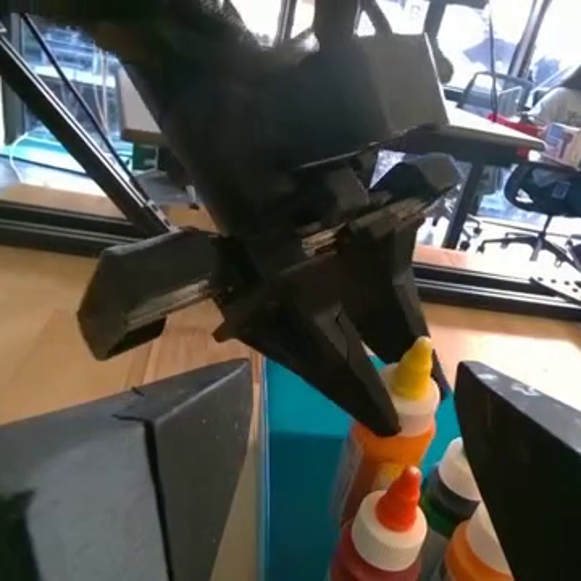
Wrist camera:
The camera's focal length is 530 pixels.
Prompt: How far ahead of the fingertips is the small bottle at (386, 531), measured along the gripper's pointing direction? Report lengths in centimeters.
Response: around 5.7 cm

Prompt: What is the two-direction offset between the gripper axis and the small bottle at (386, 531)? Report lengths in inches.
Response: right 0.7 in, down 3.9 in

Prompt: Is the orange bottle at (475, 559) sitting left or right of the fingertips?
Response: right

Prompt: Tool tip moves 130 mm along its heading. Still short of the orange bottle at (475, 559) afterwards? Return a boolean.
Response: false

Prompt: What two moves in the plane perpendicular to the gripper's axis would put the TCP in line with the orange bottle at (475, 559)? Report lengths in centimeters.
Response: right 5.6 cm, down 12.2 cm

